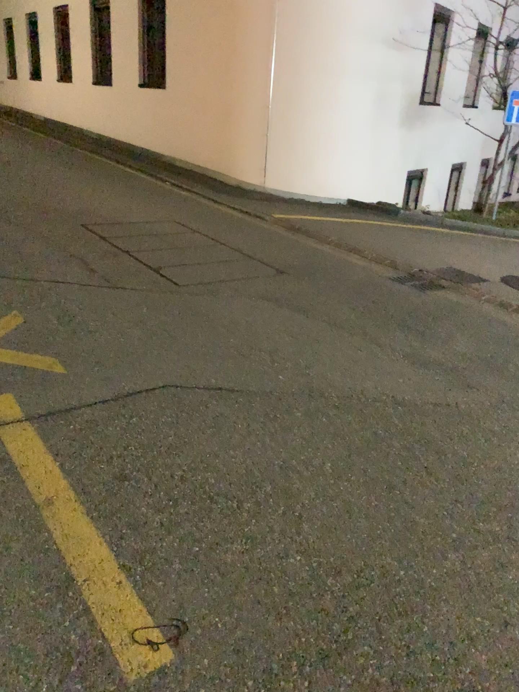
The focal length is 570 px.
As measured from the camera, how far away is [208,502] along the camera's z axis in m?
2.35

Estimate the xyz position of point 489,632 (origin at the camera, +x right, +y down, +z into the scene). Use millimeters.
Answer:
(764, 973, 1895)

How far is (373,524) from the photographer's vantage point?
2.31 m

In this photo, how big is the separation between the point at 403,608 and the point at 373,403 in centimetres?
146

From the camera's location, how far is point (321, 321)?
438cm

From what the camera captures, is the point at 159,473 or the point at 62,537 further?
the point at 159,473

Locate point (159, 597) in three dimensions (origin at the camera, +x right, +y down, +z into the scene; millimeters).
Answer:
(-327, 856, 1892)

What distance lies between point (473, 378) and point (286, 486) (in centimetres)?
180

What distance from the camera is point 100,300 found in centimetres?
430

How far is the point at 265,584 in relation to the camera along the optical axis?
78.1 inches

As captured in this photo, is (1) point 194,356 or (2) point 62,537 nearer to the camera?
(2) point 62,537

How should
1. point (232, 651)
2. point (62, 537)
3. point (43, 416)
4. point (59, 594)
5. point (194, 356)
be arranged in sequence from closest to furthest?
point (232, 651) → point (59, 594) → point (62, 537) → point (43, 416) → point (194, 356)

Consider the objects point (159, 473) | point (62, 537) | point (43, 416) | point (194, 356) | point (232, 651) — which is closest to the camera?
point (232, 651)

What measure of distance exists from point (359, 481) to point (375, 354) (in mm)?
1500

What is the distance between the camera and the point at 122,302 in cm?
430

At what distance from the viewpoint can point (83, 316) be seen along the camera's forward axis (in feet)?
13.1

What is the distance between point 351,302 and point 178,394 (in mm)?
2220

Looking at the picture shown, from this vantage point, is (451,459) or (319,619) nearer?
(319,619)

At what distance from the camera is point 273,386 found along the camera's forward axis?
333 cm

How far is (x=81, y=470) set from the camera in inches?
96.2

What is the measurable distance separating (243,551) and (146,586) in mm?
376

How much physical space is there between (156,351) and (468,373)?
204 centimetres

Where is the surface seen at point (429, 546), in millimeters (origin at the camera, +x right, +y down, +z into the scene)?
(668, 809, 2232)
